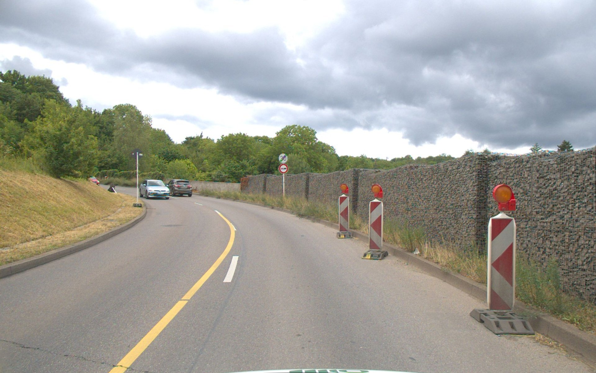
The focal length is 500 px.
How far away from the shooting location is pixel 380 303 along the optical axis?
6680 mm

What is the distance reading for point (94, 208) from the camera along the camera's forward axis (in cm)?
2139

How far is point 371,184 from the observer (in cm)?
1743

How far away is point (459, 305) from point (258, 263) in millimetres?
4527

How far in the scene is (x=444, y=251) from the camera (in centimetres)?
991

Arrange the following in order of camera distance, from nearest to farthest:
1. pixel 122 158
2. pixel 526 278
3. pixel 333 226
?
pixel 526 278
pixel 333 226
pixel 122 158

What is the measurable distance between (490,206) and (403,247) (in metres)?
2.46

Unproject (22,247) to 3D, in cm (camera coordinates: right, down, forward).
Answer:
(-625, 136, 1115)

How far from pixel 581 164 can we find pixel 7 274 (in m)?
8.92

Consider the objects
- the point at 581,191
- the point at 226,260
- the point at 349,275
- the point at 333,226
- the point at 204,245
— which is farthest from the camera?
the point at 333,226

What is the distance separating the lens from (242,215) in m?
24.6

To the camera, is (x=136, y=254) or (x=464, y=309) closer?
(x=464, y=309)

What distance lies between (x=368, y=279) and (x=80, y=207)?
14517mm

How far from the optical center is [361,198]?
1933 centimetres

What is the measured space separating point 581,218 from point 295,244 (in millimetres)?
7727

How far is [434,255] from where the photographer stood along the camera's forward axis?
9.84m

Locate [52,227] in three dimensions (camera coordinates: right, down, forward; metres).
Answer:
(-7.17, 1.21, 14.38)

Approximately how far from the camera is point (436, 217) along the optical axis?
38.5ft

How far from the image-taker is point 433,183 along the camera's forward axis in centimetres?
1208

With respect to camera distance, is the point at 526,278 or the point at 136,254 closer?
the point at 526,278

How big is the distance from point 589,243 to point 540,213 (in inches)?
50.8

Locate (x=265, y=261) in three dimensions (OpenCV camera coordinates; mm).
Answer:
(-769, 1528, 10271)

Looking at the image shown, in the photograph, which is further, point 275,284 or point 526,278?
point 275,284
